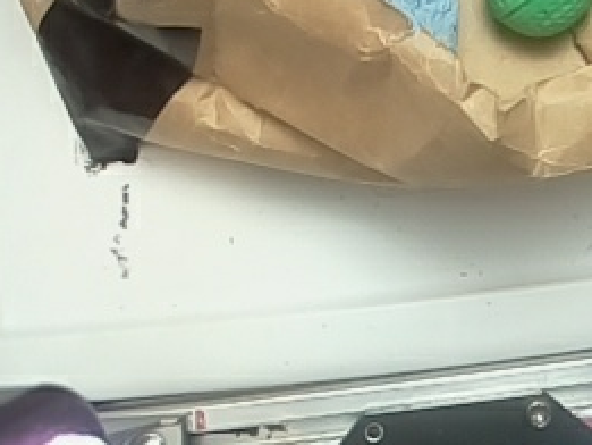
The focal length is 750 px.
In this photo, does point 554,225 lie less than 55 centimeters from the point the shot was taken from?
Yep
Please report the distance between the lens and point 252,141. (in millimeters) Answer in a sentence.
Measured from the camera, point 252,141 is 227 millimeters away.
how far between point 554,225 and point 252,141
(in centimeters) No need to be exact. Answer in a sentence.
The estimated distance from point 252,141 to point 554,225 is 12 centimeters.
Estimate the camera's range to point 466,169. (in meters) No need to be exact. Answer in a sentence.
The camera sees point 466,169 at a depth of 0.18 meters.
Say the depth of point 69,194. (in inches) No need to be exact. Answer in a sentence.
Point 69,194 lies at roughly 12 inches from the camera.
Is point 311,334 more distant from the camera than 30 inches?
Nope
